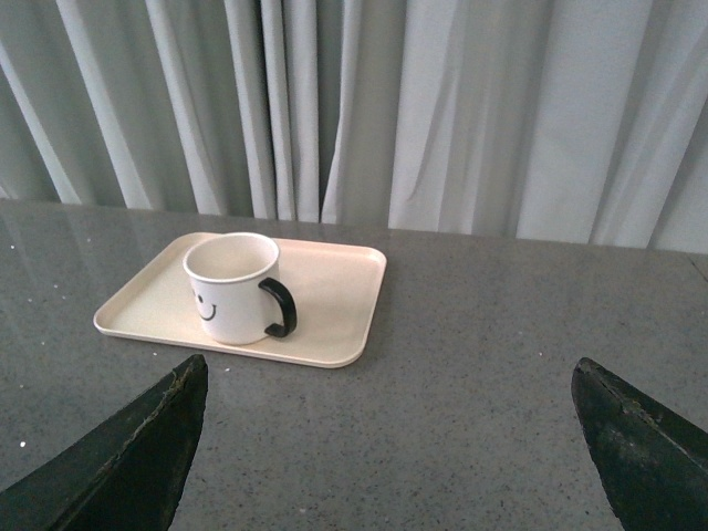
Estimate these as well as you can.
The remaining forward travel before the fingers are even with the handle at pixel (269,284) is 0.278 meters.
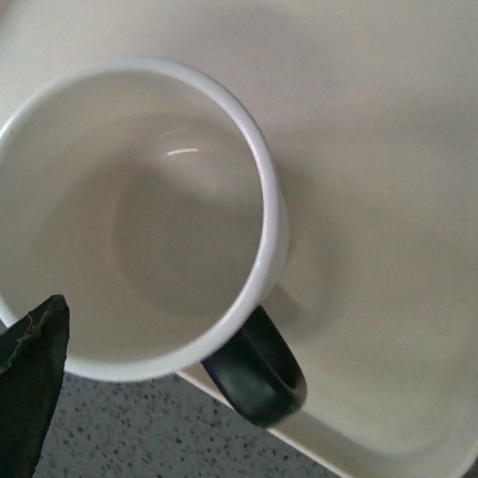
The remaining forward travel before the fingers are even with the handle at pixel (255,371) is 0.027 meters.
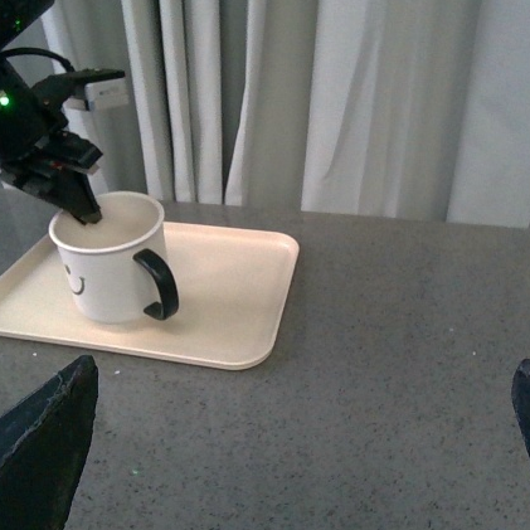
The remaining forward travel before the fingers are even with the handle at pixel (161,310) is 0.276 meters.
